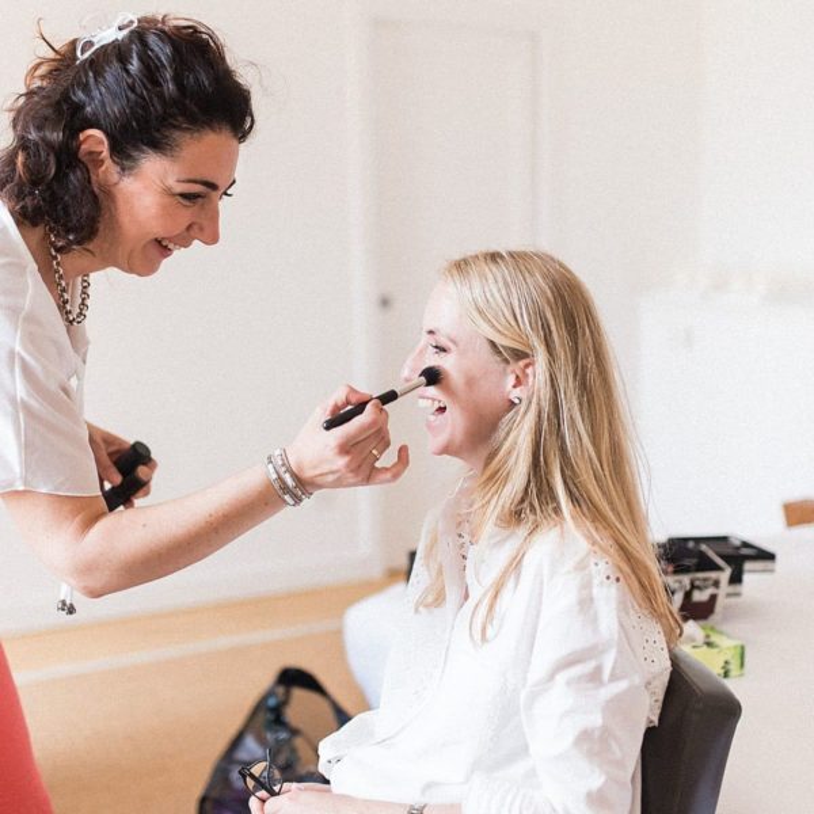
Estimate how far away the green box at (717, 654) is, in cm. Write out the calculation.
Opposite edges: (685, 634), (745, 667)
Actual size ≈ 10.2 cm
Size in the image = √((745 − 685)² + (667 − 634)²) = 68 px
Focal length ≈ 990 px
Depth = focal length × actual size / size in the image = 990 × 10.2 / 68 = 148.5 cm
